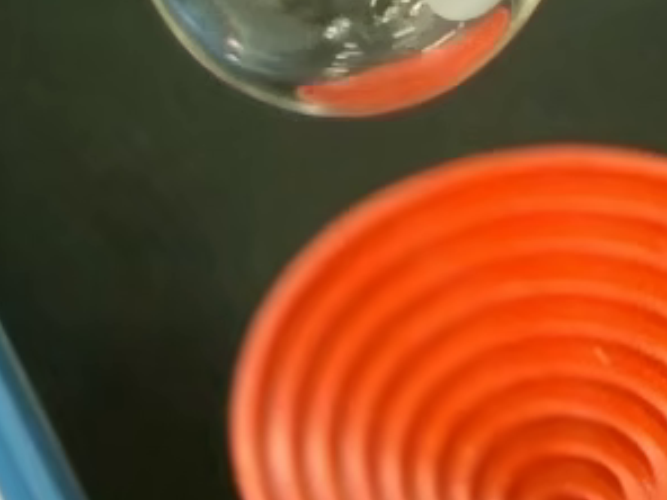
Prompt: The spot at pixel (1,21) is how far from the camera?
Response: ~35.8 cm

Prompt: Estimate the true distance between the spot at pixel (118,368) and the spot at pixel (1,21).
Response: ~12.0 cm

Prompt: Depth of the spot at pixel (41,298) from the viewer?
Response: ~30.0 cm

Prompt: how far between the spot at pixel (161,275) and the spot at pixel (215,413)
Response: ~3.8 cm

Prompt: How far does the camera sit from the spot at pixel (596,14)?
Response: ~32.2 cm

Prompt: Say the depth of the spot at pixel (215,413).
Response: ~27.5 cm

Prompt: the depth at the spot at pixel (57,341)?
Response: ~29.2 cm

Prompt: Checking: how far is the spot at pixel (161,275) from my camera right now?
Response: ~29.8 cm

